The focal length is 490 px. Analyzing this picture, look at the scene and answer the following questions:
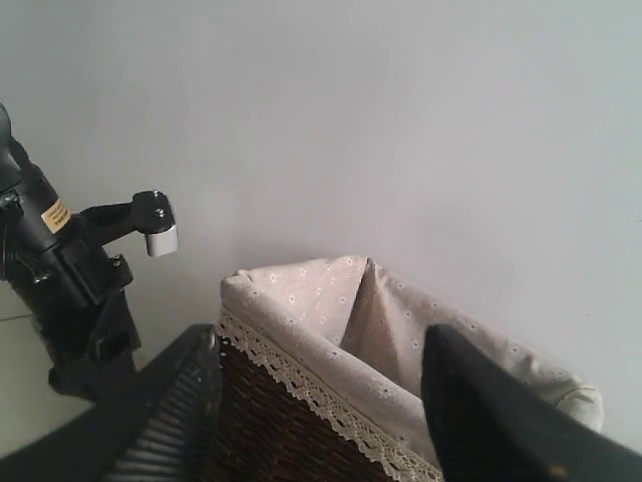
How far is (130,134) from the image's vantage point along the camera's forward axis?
877 mm

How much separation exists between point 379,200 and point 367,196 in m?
0.018

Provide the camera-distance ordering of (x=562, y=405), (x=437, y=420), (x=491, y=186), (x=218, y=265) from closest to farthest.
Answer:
(x=437, y=420), (x=562, y=405), (x=491, y=186), (x=218, y=265)

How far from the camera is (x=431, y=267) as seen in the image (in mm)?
602

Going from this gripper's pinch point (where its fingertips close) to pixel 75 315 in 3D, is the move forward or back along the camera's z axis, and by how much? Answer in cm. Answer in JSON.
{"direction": "forward", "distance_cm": 25.0}

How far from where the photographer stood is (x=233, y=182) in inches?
29.94

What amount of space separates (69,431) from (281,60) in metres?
0.674

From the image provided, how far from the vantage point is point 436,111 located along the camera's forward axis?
58.5 cm

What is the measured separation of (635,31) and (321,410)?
0.456 metres

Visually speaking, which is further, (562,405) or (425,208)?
(425,208)

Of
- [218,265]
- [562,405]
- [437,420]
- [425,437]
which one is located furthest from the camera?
[218,265]

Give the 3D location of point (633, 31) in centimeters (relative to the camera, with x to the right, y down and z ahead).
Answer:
(30.3, -18.3, 47.9)

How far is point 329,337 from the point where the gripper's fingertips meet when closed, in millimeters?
482

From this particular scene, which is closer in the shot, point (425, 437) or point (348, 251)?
point (425, 437)

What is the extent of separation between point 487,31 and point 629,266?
28.7cm

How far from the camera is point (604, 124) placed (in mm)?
498

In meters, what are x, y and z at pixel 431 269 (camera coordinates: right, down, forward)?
(0.138, 0.058, 0.602)

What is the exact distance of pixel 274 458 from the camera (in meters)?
0.397

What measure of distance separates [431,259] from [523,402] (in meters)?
0.530

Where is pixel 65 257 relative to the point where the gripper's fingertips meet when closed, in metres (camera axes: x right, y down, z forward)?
(-0.183, -0.008, 0.237)

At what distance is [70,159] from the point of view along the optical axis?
978 millimetres

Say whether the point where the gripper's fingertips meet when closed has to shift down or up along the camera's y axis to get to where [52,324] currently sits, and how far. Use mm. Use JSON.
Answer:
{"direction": "down", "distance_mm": 43}

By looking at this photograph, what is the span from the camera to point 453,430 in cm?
9.8

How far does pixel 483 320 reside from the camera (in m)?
0.572

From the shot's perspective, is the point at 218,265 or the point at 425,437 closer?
the point at 425,437

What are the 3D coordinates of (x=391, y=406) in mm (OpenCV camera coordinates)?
(50, 126, 338)
